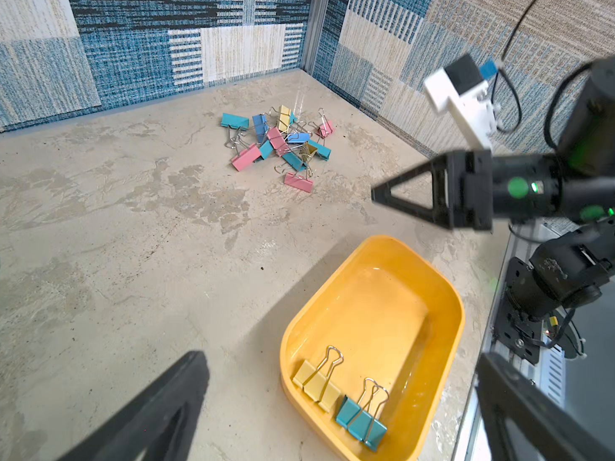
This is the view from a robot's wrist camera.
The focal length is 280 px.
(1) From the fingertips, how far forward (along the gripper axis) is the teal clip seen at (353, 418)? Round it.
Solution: 0.11 meters
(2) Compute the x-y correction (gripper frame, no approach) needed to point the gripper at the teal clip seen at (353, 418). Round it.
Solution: 0.01 meters to the right / 0.24 meters down
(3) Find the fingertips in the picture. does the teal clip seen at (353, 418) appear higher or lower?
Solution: lower
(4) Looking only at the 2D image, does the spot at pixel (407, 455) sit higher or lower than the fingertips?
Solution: lower
